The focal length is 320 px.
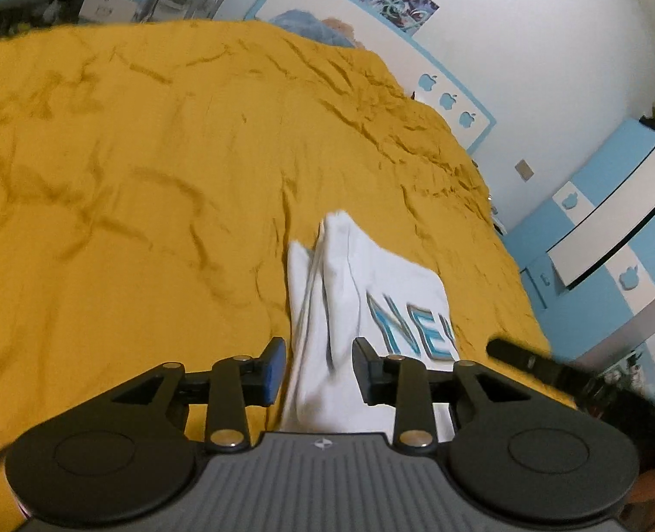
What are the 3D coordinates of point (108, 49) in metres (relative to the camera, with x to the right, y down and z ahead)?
(-0.369, -0.369, 0.356)

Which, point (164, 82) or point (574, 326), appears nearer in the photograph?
point (164, 82)

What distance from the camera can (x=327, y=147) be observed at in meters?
0.665

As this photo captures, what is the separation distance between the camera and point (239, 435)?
0.060 metres

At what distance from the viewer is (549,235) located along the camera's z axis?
197.5cm

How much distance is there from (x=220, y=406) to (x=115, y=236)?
21.1 centimetres

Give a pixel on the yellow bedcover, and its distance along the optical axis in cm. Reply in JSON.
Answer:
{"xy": [148, 221], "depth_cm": 24.8}

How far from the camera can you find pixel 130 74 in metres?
0.363

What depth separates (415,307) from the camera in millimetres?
395

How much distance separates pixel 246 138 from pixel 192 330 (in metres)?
0.340

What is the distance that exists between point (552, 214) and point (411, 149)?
1.593 metres

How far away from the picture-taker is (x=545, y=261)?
1927 millimetres

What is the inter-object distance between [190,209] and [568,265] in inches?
89.14

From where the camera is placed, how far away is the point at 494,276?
0.842 meters

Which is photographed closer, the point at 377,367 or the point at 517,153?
the point at 377,367

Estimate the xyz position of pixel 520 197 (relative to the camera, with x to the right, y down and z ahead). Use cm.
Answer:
(150.9, -53.3, 215.4)

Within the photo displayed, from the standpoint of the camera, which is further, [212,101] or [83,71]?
[212,101]

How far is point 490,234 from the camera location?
1262 millimetres
